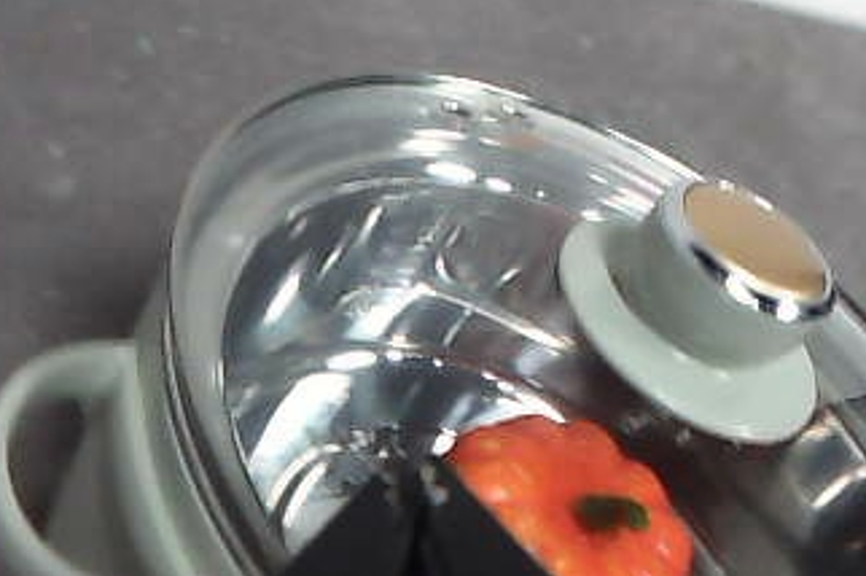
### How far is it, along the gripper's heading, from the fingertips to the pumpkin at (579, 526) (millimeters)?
~157 millimeters

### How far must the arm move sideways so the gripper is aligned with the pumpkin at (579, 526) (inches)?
right: 1.7 inches

